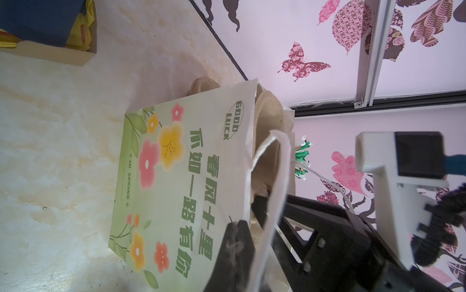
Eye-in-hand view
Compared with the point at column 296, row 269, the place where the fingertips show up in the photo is higher.
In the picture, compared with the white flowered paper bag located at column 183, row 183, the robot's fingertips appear lower.
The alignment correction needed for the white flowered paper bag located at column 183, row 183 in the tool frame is 5.2 centimeters to the left and 2.5 centimeters down.
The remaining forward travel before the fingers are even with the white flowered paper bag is 7.0 centimeters.
